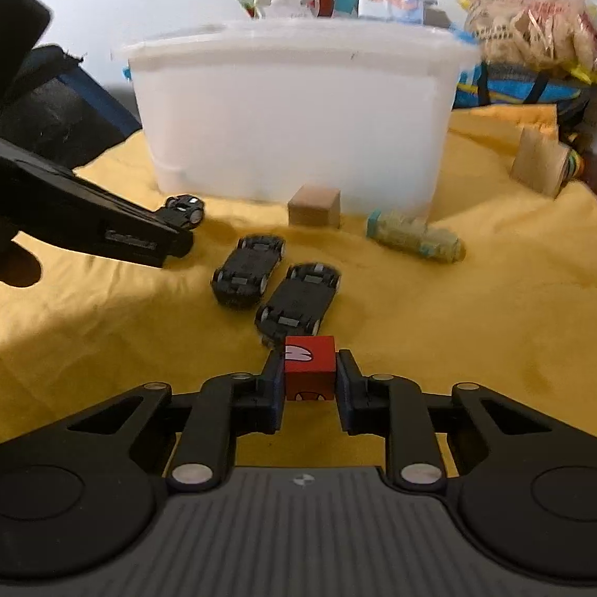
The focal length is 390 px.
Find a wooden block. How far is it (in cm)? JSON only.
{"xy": [542, 161], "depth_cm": 33.7}
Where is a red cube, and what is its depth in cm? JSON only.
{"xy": [309, 367], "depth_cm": 12.3}
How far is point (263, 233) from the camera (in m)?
0.269
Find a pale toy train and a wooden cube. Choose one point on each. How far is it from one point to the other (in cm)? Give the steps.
Pale toy train: pixel (414, 237), depth ≈ 24.8 cm
Wooden cube: pixel (314, 206), depth ≈ 25.8 cm
Offset across the image ≈ 6.8 cm
Depth offset = 25.8 - 24.8 = 1.0 cm
Distance = √(offset across the image² + depth offset²) = √(6.8² + 1.0²) = 6.9 cm
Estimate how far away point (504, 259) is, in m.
0.243
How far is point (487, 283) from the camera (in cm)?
22.6
